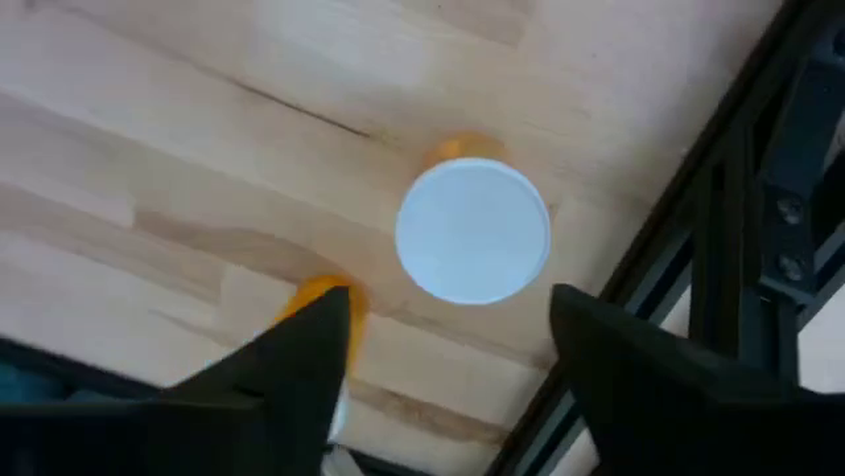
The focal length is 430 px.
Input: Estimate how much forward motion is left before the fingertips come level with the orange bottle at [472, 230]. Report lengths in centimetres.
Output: 2.3 centimetres
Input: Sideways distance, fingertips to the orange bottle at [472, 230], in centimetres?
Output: 0.5 centimetres to the right
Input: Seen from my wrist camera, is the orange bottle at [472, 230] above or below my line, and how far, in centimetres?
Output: 1.2 centimetres up
